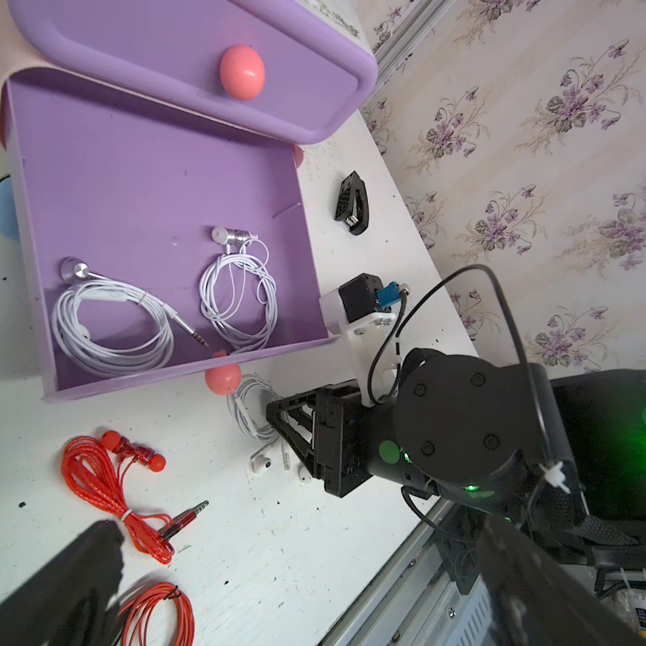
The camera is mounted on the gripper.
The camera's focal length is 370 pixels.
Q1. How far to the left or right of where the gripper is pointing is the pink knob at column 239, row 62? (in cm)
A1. 3.1 to the left

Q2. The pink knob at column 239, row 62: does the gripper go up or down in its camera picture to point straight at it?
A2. up

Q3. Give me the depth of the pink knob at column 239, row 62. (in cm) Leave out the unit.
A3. 18.9

